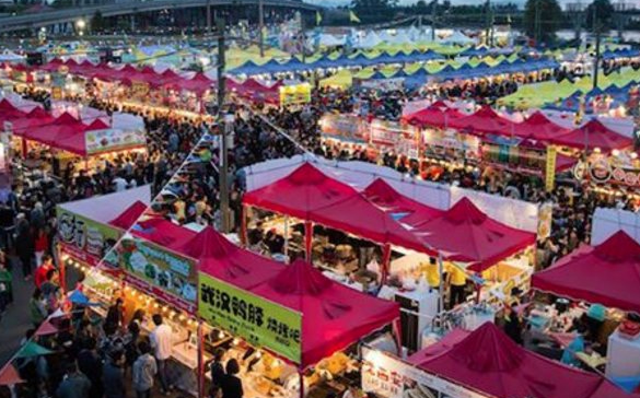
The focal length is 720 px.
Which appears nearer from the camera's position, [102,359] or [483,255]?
[102,359]

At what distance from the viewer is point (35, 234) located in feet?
44.3

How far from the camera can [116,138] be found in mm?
19997

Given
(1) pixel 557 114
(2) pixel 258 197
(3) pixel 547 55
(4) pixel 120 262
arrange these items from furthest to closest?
(3) pixel 547 55 > (1) pixel 557 114 > (2) pixel 258 197 > (4) pixel 120 262

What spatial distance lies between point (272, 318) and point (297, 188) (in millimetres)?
6921

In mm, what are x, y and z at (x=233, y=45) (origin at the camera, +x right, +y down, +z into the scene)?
(-7350, -13083, 61236)

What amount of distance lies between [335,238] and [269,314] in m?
6.73

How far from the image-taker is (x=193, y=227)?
12.1 metres

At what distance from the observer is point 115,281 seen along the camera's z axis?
10.6 metres

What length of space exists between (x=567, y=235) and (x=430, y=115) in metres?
8.56

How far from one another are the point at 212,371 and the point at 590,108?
811 inches

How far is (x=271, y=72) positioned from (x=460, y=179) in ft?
69.3

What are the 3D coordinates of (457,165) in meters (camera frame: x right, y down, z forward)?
(3.85, -0.93, 19.97)

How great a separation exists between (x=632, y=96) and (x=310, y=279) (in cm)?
2333

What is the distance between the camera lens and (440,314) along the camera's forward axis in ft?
32.5

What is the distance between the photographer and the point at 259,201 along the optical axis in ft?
47.9

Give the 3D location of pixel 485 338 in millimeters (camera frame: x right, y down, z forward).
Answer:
(1727, 1458, 7456)

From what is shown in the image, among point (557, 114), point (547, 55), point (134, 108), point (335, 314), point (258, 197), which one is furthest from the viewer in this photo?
point (547, 55)

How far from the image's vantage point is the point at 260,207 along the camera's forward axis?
1462 centimetres

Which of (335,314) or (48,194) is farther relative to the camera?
(48,194)

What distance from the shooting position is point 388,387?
7.51m

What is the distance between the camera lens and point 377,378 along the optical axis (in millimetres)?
7587

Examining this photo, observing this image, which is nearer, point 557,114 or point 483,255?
point 483,255
